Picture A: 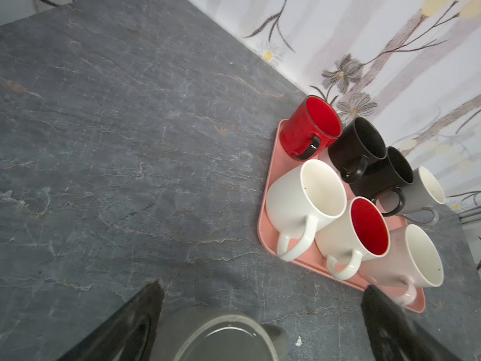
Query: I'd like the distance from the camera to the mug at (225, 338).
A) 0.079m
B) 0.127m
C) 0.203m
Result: B
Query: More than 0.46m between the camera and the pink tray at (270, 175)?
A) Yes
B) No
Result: B
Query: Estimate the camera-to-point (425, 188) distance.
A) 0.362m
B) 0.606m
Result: A
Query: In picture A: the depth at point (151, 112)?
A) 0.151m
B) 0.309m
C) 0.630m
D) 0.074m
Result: B
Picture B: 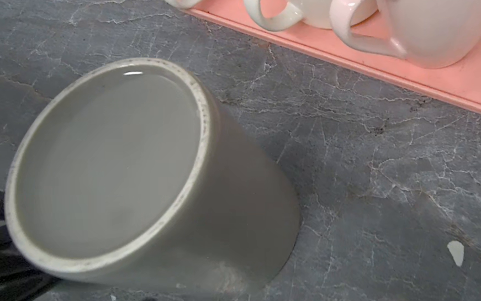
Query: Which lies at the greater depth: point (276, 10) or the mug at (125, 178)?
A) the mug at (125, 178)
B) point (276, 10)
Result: B
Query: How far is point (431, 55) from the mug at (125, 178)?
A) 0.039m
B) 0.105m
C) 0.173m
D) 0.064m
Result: C
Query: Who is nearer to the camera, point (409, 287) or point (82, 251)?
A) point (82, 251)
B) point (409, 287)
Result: A
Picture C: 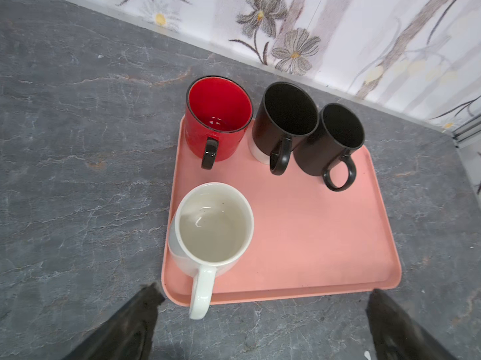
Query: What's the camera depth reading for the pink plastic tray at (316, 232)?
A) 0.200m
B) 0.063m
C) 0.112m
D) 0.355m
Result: D
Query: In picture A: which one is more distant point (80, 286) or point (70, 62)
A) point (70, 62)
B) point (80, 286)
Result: A
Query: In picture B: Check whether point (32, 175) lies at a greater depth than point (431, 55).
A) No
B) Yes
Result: A
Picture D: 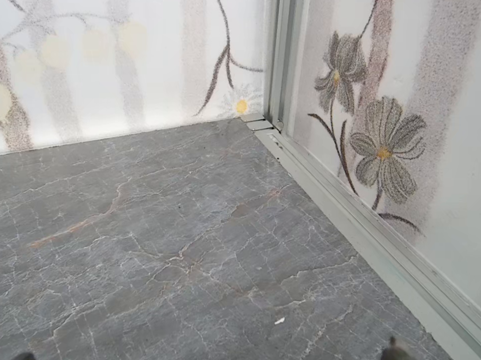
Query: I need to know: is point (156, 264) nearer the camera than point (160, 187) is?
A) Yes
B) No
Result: A
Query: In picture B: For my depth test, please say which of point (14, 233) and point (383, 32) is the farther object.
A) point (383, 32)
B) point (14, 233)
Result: A
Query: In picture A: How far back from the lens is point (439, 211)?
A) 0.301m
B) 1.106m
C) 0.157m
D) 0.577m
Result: D
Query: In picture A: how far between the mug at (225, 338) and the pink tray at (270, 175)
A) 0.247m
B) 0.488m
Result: A
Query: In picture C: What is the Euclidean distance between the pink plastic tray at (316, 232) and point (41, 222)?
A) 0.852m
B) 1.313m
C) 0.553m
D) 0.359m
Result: D
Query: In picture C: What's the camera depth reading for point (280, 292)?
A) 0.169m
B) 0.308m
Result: B
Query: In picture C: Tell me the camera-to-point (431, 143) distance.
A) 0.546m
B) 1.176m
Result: A
